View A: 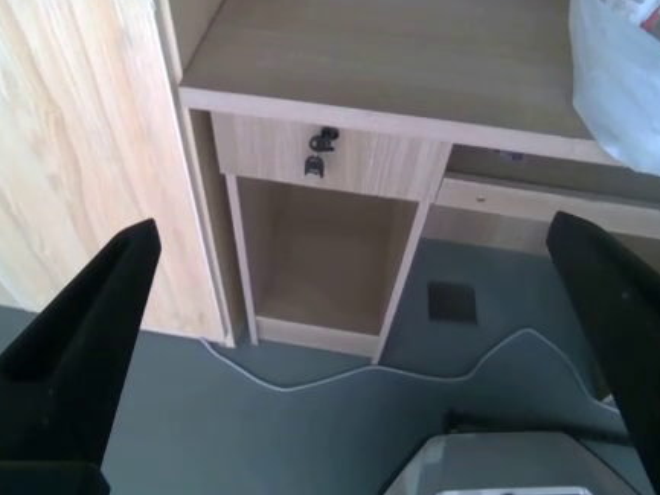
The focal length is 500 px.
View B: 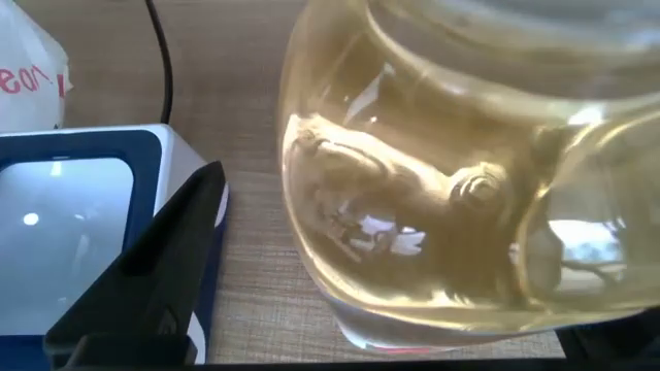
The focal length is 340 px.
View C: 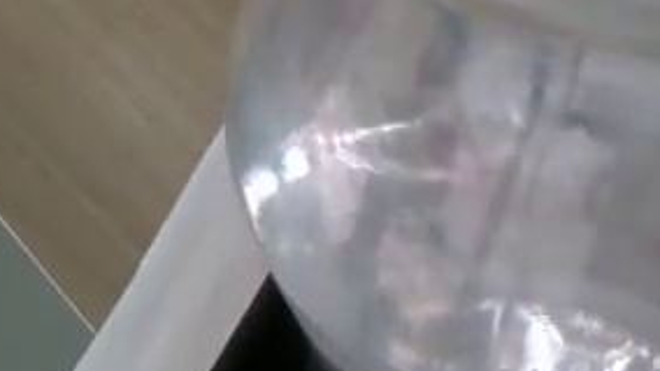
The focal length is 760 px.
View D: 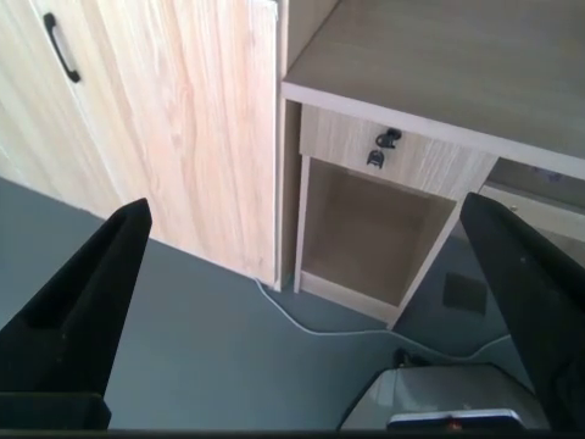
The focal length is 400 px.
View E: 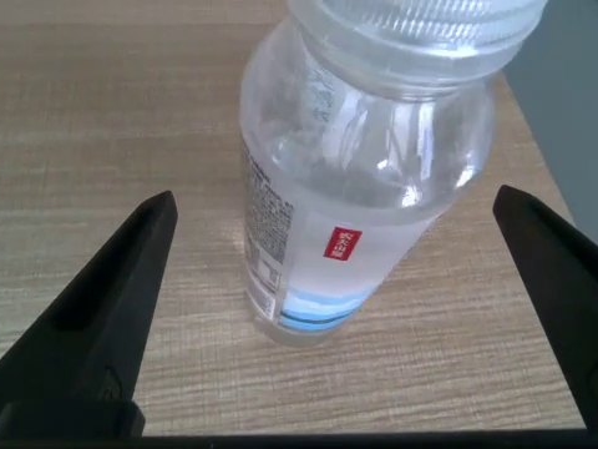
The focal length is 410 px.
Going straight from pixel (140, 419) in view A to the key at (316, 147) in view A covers 755 millimetres.
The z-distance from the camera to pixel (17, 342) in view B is 102 millimetres.
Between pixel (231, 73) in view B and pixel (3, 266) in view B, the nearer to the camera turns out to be pixel (3, 266) in view B.
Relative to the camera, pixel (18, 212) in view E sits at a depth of 212 millimetres.
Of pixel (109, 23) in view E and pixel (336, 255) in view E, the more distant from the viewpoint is pixel (109, 23) in view E.
